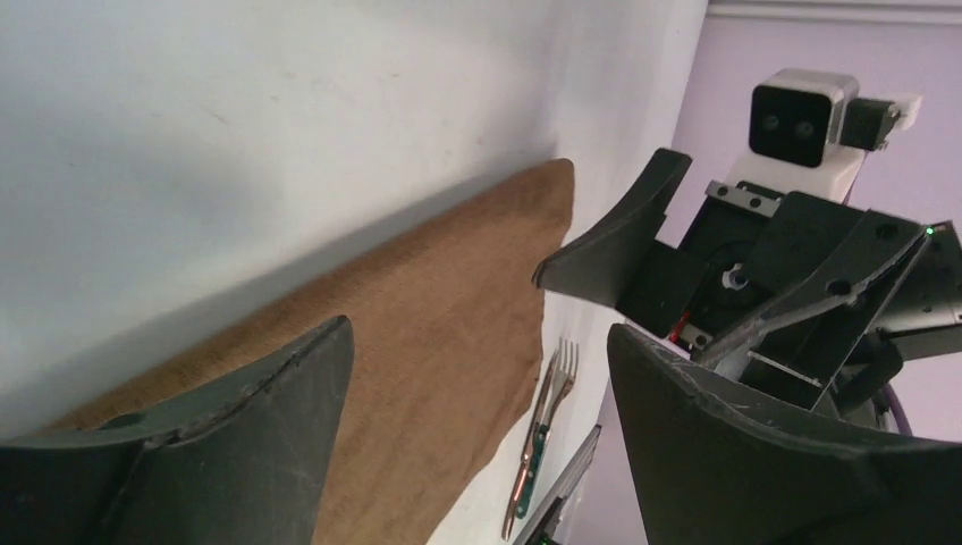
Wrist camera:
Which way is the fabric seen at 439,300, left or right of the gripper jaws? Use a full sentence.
The lateral correction needed for the fabric is to the left.
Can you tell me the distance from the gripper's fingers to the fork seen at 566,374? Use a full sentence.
From the end effector fingertips to the fork seen at 566,374 it is 41.7 centimeters.
